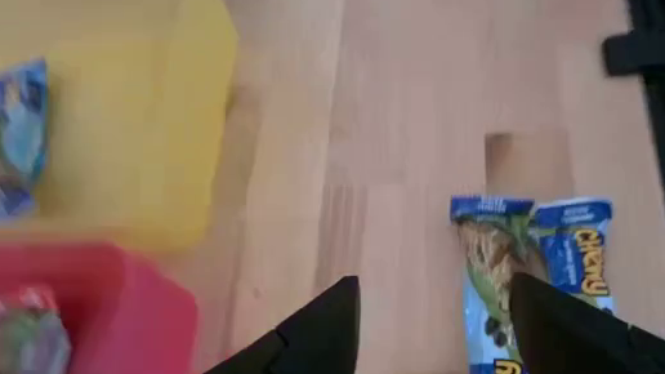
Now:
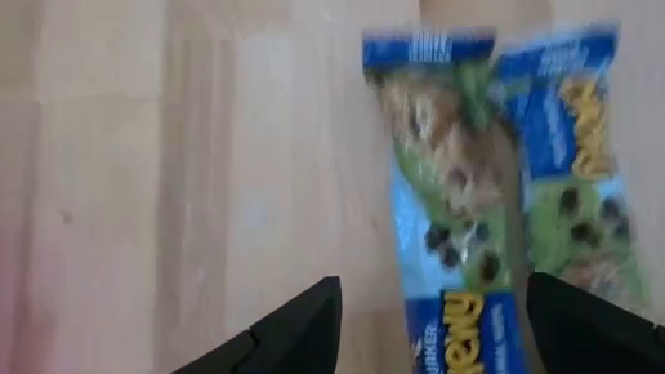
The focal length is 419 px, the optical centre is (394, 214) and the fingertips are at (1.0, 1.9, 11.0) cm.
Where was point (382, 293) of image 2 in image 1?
[454, 360]
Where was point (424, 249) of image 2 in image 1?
[484, 332]
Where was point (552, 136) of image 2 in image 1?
[569, 263]
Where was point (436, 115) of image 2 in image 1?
[494, 248]
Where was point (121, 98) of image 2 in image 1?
[296, 219]
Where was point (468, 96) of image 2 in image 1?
[515, 236]
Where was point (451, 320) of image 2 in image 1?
out of view
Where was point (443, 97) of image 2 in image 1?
[500, 236]
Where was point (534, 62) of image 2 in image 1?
[559, 214]
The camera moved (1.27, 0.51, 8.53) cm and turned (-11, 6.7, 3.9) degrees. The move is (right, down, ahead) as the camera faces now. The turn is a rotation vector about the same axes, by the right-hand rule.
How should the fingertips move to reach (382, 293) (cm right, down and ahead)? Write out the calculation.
In image 1: (454, 360)
Lens distortion: small
Without the rotation = (454, 360) rotated by (11, -6.7, -3.9) degrees = (409, 271)
Disparity in x = 409 - 382 = 27 px
Pixels from centre = 409 - 394 = 15 px
Depth = (focal length * move right - pixels from centre * move ahead) / disparity = (419 * 1.27 - 15 * 8.53) / 27 = (532.13 - 127.95) / 27 = 404.18 / 27 = 15.0 cm
Right of the camera = (x - centre x) * depth / focal length = (382 - 394) * 15.0 / 419 = -0.4 cm
Down from the camera = (y - centre y) * depth / focal length = (293 - 214) * 15.0 / 419 = 2.8 cm
From the fingertips = (right, down, depth) - fingertips = (-0.4, 2.8, 15.0) - (1.0, 1.9, 11.0) = (-1.4, 0.9, 4.0) cm
Between the fingers? no
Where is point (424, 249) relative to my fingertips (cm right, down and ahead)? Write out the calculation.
In image 1: (484, 332)
Lens distortion: small, but the point shifts too little to triangulate reliably
Depth ~ 12.5 cm
Right of the camera = (x - centre x) * depth / focal length = (424 - 394) * 12.5 / 419 = 0.9 cm
Down from the camera = (y - centre y) * depth / focal length = (249 - 214) * 12.5 / 419 = 1.0 cm
From the fingertips = (right, down, depth) - fingertips = (0.9, 1.0, 12.5) - (1.0, 1.9, 11.0) = (-0.1, -0.9, 1.5) cm
Between the fingers? no
